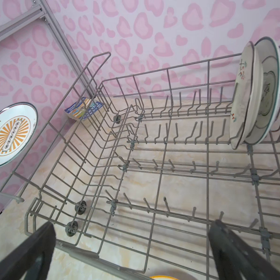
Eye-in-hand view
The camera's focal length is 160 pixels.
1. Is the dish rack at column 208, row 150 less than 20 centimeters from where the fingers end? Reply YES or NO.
NO
